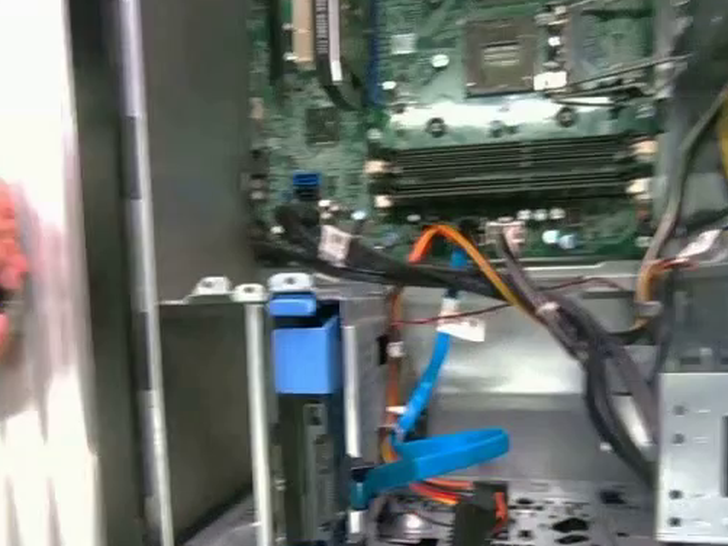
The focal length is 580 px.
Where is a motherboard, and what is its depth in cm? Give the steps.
Pixel: (483, 112)
Edge pixels: (253, 127), (659, 127)
Size in the image = 659 - 253 = 406 px
True size ≈ 24.6 cm
Distance = focal length * true size / size in the image = 580 * 24.6 / 406 = 35.1 cm
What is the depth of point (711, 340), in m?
0.244
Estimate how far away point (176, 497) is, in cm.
26.9
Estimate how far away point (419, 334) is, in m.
0.380
